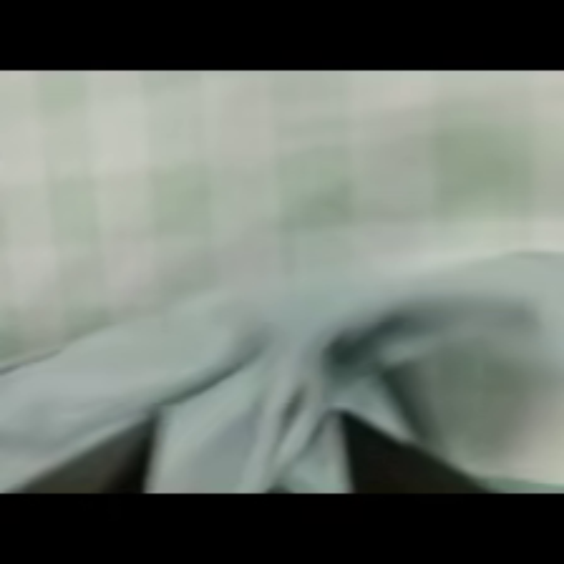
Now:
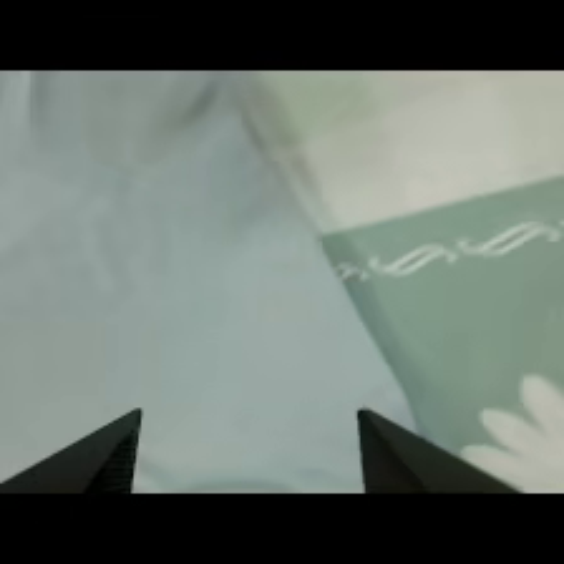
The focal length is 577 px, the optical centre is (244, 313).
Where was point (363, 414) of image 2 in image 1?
on the gripper
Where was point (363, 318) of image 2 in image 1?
out of view
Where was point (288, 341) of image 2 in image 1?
out of view
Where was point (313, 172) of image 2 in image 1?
out of view
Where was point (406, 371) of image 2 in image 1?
out of view
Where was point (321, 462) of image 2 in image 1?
out of view
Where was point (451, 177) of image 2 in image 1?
out of view
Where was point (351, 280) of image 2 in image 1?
out of view
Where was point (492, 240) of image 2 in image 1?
out of view
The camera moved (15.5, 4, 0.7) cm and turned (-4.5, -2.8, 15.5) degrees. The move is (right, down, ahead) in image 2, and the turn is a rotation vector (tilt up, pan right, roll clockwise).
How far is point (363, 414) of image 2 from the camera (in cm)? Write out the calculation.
Same point in image 1: it moves with the camera, so can't triangulate
Depth ~ 19.3 cm
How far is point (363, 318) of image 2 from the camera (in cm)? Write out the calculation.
Same point in image 1: out of view, so can't triangulate
Depth ~ 25.0 cm
